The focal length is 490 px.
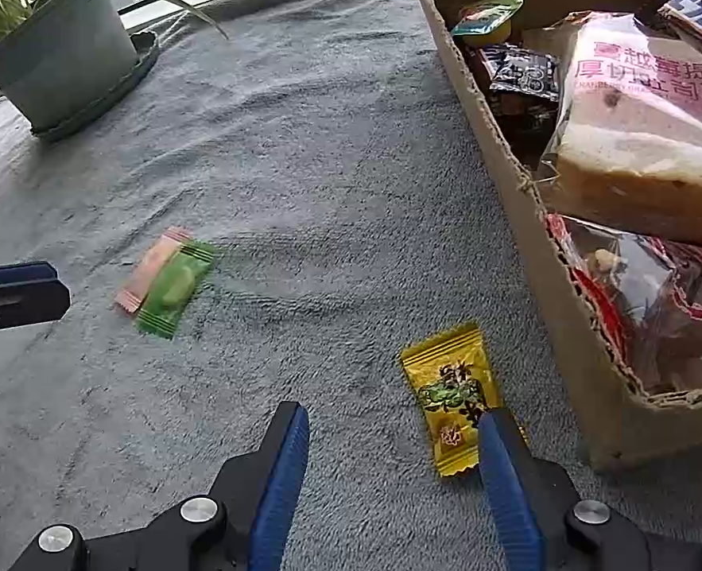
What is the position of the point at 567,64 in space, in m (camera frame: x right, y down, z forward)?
(0.086, -0.091, 0.171)

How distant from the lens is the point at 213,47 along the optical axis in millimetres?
371

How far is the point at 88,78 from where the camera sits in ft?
1.149

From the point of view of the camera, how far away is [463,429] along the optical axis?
5.45 inches

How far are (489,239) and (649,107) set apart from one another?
0.080 meters

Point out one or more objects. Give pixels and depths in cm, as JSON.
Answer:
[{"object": "yellow sweet", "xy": [451, 396], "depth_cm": 14.6}, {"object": "box", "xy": [614, 418], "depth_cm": 9.1}]

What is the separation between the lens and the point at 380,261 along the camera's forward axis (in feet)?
0.627

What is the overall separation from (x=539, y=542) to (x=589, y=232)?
3.26 inches

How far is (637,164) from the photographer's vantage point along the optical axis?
0.132 m

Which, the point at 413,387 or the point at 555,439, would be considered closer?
the point at 555,439

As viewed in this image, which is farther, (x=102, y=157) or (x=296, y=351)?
(x=102, y=157)

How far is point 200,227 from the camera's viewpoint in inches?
9.31

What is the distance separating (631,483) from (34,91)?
1.548 ft

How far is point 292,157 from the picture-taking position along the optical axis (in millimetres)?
246

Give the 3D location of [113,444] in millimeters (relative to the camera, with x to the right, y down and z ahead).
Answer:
(-101, 66, 181)

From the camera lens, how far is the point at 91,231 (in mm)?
271

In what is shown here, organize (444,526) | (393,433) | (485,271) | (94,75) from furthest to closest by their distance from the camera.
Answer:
(94,75), (485,271), (393,433), (444,526)

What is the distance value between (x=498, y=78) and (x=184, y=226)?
0.547ft
